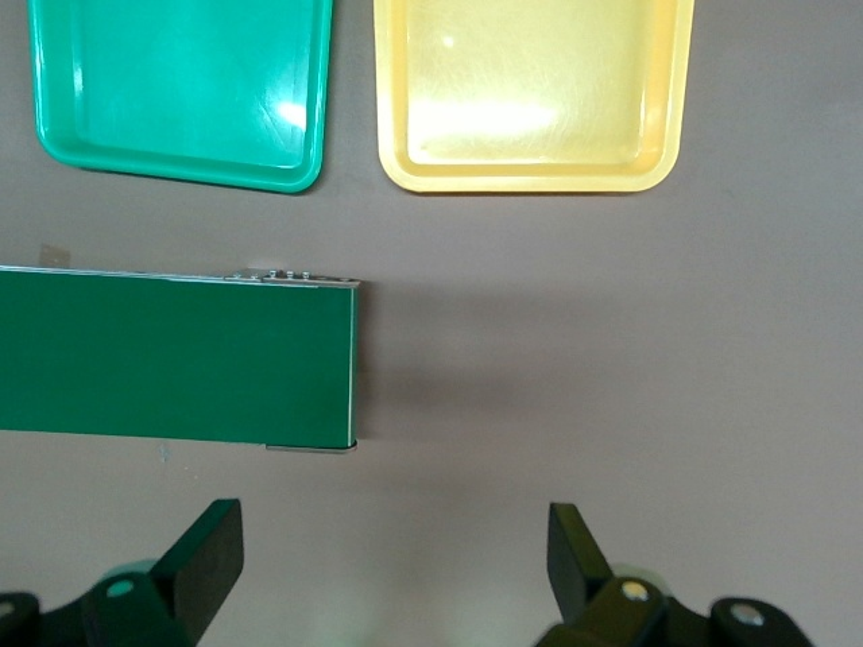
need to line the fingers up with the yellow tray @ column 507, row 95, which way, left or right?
From the hand's current position, the yellow tray @ column 507, row 95 is to the right.
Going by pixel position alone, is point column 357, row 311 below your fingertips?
No.
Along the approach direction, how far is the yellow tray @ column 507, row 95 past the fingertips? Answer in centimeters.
Looking down the gripper's axis, the fingertips are behind the yellow tray @ column 507, row 95 by 33.5 centimeters.
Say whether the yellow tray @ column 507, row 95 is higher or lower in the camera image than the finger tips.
In the camera image, the yellow tray @ column 507, row 95 appears higher than the finger tips.
